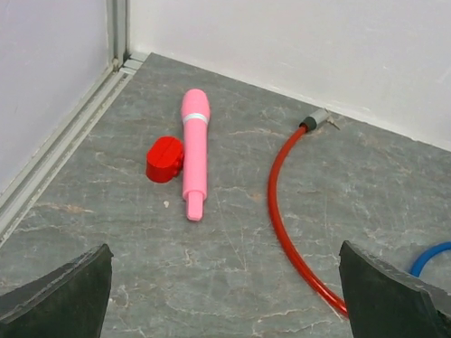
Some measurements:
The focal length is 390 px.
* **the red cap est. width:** 0.048 m
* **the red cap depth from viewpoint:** 0.520 m
